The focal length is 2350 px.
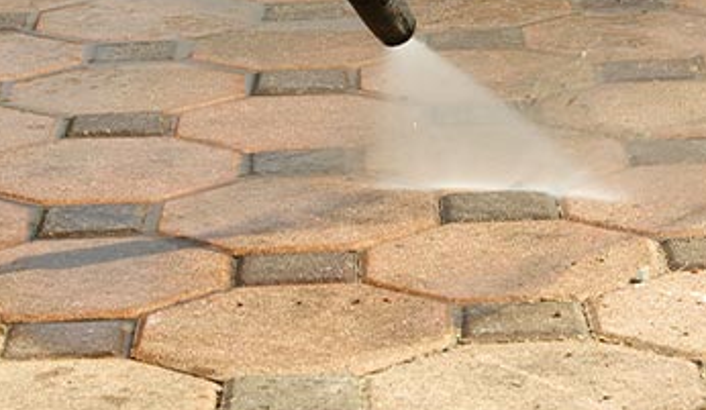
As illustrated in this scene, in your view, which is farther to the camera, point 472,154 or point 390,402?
point 472,154

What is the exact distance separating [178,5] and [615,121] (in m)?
1.02

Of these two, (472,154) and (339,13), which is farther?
(339,13)

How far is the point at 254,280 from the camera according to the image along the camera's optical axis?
113 inches

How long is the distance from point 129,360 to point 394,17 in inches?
22.0

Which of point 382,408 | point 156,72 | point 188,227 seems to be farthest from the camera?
point 156,72

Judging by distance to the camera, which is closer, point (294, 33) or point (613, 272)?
point (613, 272)

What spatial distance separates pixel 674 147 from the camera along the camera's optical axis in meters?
3.26

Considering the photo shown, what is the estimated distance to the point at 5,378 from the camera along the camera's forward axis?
2.62 meters

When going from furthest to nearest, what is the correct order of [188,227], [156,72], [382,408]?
1. [156,72]
2. [188,227]
3. [382,408]

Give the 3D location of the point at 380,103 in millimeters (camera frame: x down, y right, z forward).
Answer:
(-153, 41, 3532)

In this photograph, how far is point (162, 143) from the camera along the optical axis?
3394 millimetres

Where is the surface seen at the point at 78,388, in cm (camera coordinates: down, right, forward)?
(20, -30, 258)

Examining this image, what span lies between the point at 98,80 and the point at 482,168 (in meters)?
0.76

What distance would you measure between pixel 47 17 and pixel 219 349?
5.09 feet

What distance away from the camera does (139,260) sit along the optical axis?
9.71ft

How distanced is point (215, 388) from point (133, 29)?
1.52 meters

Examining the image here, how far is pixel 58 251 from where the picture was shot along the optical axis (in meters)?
3.00

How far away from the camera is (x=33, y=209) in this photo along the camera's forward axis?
3146 mm

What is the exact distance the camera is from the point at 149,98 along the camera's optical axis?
360 cm

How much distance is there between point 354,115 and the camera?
3479 mm

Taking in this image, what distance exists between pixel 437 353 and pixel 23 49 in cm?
148

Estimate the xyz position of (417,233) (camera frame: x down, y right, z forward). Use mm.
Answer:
(36, 82, 2992)
